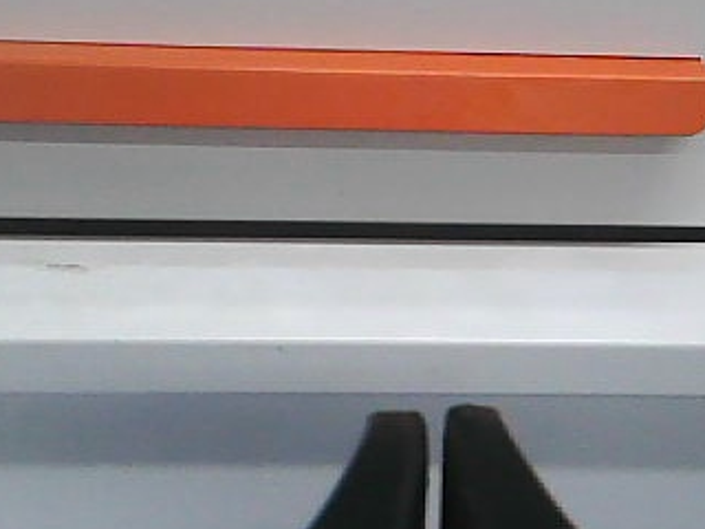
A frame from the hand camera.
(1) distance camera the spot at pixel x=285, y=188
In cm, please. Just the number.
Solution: 39.9
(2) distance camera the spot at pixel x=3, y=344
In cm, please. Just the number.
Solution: 35.7
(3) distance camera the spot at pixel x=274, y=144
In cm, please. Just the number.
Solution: 38.7
